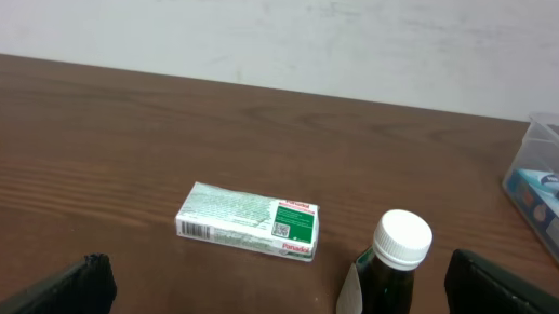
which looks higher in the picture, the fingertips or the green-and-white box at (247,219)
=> In the picture, the green-and-white box at (247,219) appears higher than the fingertips.
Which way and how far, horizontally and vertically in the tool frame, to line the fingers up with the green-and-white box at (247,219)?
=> The sideways and vertical offset from the gripper's axis to the green-and-white box at (247,219) is 2.2 cm to the left and 12.0 cm down.
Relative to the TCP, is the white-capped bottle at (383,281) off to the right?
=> Yes
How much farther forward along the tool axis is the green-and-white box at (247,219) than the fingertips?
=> The forward offset of the green-and-white box at (247,219) from the gripper's fingertips along the tool axis is 17.5 cm.
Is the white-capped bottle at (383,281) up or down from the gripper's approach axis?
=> For pointing at the white-capped bottle at (383,281), the required vertical shift in the end effector's frame is down.
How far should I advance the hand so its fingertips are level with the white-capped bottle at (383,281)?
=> Moving straight along its axis, the tool tip reaches the level of the white-capped bottle at (383,281) after 7.9 cm.
